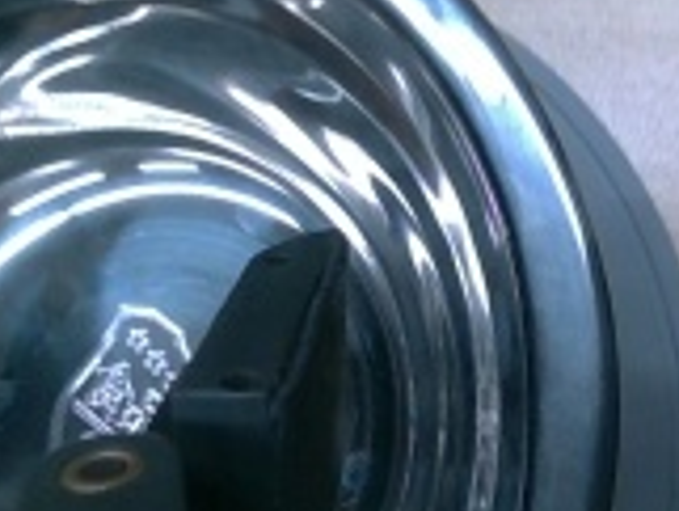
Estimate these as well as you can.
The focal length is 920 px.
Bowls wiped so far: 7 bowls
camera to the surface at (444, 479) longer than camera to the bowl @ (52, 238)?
Nope
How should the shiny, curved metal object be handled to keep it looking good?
Grip it gently with soft, clean pads so its polished surface doesn't get scratched or smudged.
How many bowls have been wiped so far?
So far, 7 bowls have been wiped.
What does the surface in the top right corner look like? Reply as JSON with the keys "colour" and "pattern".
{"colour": "pale pinkish grey", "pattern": "mostly plain"}
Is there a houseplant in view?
No, there isn't.
